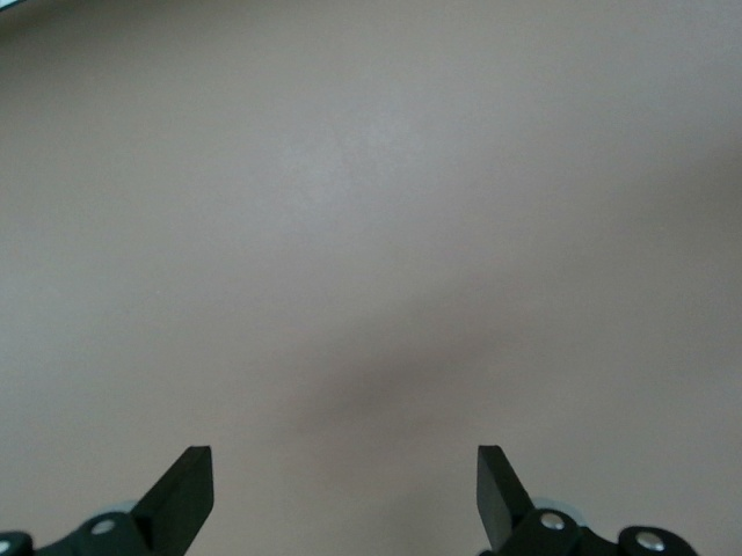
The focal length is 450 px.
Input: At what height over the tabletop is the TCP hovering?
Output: 15.0 inches.
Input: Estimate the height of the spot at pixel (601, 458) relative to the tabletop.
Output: 0.0 inches.
